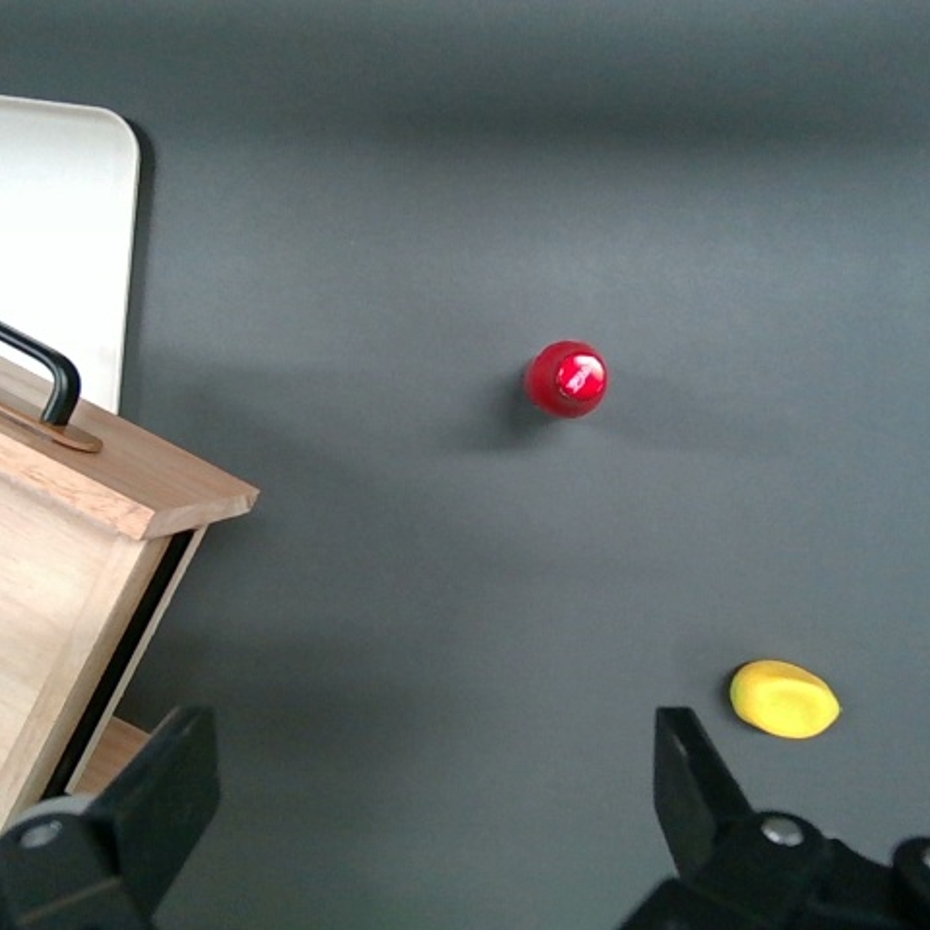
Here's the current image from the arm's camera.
How far apart sideways are the gripper tips and the handle at pixel (66, 382), and in what direction in cm? Write numbers in words. -> left: eighteen centimetres
How far past the fingertips, in the pointing direction, is the handle at pixel (66, 382) in cm? Write numbers in words. -> twenty centimetres
